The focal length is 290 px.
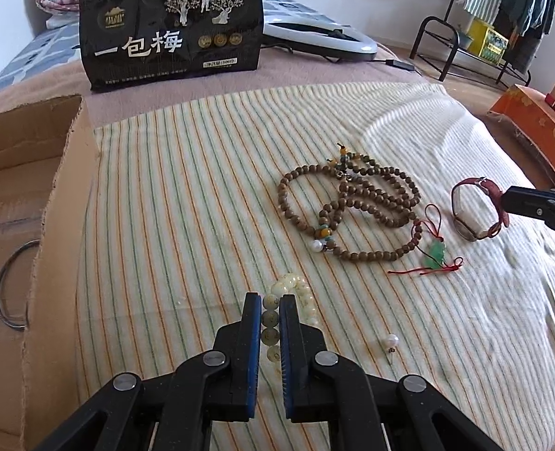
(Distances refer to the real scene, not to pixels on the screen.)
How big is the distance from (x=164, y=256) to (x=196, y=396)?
0.128m

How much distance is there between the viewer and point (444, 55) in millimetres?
1778

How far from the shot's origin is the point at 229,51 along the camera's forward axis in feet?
1.048

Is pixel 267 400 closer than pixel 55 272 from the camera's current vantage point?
No

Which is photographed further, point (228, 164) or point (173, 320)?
point (228, 164)

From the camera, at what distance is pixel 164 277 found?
167mm

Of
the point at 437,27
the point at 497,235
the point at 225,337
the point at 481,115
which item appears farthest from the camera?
the point at 437,27

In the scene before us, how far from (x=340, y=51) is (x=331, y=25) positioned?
0.210 m

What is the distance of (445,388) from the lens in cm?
14.6

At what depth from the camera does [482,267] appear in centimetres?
21.0

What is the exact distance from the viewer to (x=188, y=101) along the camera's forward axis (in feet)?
0.907

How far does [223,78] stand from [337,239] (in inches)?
10.39

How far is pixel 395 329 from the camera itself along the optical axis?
6.66 inches

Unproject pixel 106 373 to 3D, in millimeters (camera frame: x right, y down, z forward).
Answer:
(-97, 84, 126)

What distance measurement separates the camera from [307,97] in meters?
0.316

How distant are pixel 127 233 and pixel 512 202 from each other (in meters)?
0.297

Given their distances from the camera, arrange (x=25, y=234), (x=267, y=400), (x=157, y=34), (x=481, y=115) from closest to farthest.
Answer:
(x=267, y=400), (x=25, y=234), (x=157, y=34), (x=481, y=115)

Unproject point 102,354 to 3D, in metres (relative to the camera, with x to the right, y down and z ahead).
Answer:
(-0.101, 0.075, 0.132)

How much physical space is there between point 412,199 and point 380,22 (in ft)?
6.625

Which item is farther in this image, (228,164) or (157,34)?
(157,34)

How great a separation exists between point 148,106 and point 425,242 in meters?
0.308

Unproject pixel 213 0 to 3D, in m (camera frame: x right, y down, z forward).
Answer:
(-0.077, -0.282, 0.272)

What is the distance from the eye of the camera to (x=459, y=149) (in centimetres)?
31.5
